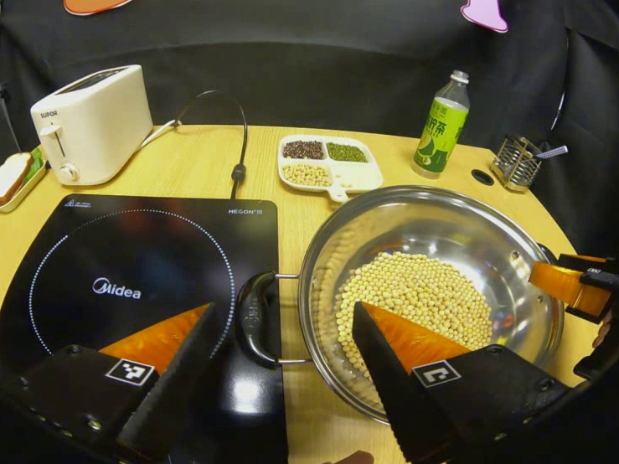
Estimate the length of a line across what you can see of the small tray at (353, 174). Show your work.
Real span ≈ 15.1 cm
Opposite edges: (278, 165), (381, 172)
Apparent span = √((381 − 278)² + (172 − 165)²) = 103 px
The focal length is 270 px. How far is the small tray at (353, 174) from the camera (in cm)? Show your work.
Depth = focal length × real span ÷ apparent span = 270 × 15.1 ÷ 103 = 39.6 cm
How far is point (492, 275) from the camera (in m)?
0.215
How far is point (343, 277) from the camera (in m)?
0.213
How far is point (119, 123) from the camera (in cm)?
33.2
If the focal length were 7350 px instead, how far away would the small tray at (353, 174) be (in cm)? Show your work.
Depth = focal length × real span ÷ apparent span = 7350 × 15.1 ÷ 103 = 1077.5 cm
